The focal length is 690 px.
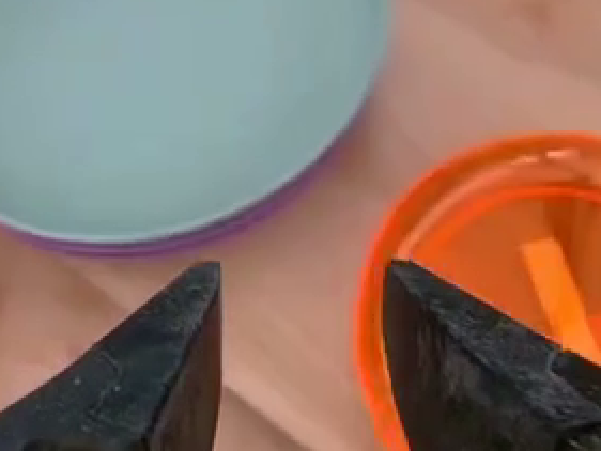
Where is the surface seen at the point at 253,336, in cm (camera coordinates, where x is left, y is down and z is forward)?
(1.8, 4.1, 26.3)

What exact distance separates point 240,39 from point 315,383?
14.2 centimetres

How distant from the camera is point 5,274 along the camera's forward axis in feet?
1.040

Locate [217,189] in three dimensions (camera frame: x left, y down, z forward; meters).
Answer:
(0.031, -0.014, 0.255)

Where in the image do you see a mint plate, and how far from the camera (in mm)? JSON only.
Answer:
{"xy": [142, 35], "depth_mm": 293}

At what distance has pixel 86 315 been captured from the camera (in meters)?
0.310

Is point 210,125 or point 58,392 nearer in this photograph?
point 58,392

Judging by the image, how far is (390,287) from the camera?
103 mm

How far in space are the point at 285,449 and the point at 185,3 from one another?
0.193 meters

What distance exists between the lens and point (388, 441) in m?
0.242

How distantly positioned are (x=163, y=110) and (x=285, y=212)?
6.5cm

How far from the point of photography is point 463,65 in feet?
1.006

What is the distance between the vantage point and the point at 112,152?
0.882 ft

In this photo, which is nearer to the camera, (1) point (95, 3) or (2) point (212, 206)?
(2) point (212, 206)

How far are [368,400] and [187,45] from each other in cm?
16.1

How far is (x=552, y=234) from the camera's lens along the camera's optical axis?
10.75 inches

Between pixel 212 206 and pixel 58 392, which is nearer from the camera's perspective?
pixel 58 392

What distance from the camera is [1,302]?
0.312 m
